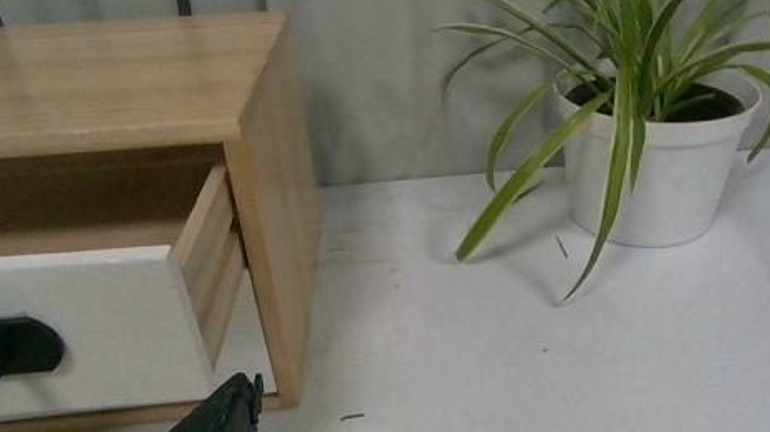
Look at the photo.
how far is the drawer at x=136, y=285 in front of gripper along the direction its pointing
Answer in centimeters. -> about 15 cm
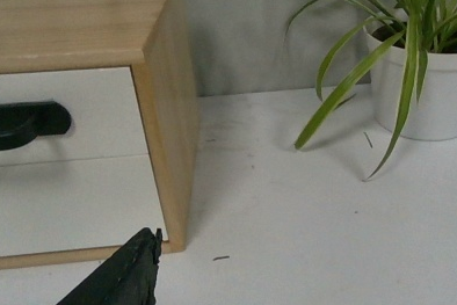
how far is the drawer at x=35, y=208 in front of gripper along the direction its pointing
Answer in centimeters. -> about 24 cm
